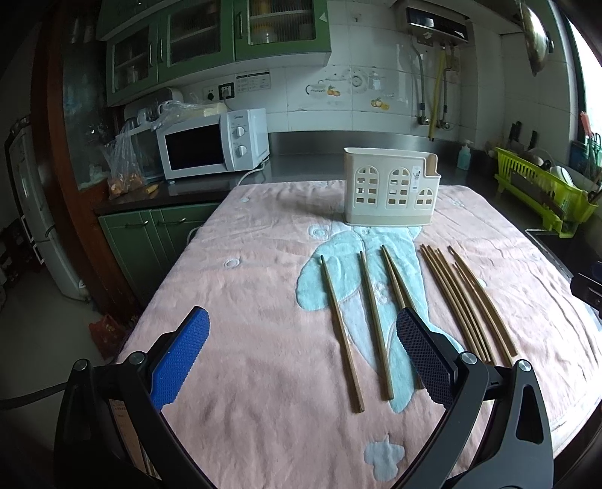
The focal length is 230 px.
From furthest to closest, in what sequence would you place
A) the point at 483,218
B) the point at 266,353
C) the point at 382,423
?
1. the point at 483,218
2. the point at 266,353
3. the point at 382,423

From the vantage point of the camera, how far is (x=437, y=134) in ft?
3.412

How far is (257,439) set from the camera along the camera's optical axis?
0.147 meters

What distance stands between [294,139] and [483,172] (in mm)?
1010

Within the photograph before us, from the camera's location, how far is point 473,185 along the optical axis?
745 millimetres

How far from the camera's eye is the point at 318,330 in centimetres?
25.4

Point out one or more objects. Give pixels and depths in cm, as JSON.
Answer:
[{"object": "cream utensil holder", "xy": [391, 186], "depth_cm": 40.1}, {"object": "white microwave", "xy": [210, 145], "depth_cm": 81.1}, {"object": "pink towel", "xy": [263, 286], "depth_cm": 31.8}]

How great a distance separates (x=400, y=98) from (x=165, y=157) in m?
1.186

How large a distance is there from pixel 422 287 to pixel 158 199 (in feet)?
2.932

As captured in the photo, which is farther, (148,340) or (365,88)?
(365,88)

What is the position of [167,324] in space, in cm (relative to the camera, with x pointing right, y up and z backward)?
(-17.9, -10.8, -25.4)

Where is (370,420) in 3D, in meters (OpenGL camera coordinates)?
(0.061, -0.162, -0.160)

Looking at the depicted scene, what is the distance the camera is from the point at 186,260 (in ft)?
1.231

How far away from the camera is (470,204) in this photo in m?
0.538

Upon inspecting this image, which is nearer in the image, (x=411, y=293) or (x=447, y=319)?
(x=447, y=319)

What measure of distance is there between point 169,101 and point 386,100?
103.8cm

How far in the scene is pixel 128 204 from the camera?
0.768 metres

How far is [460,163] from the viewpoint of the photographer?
3.164 feet
